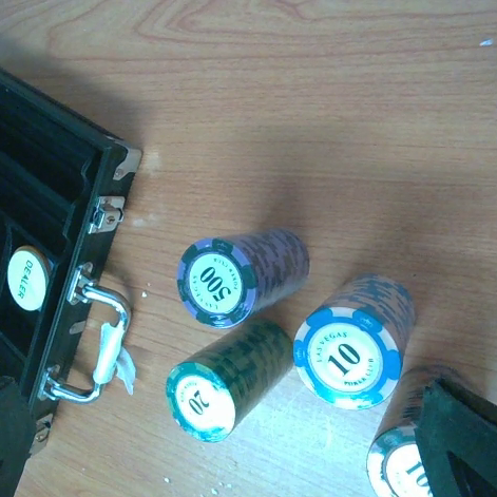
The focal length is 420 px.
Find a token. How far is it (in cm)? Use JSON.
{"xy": [232, 276], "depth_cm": 17.5}
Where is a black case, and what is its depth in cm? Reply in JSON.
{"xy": [44, 169], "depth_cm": 30.9}
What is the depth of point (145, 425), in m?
0.310
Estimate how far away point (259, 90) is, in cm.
23.0
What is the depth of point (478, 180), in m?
0.182
